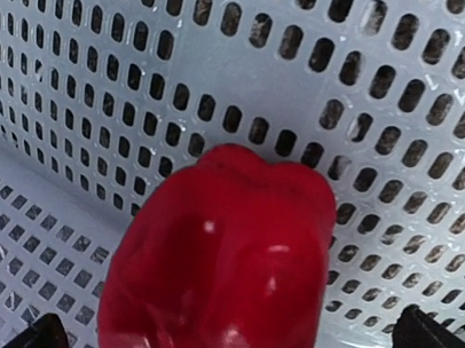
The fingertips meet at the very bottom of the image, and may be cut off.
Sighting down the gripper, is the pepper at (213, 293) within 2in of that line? yes
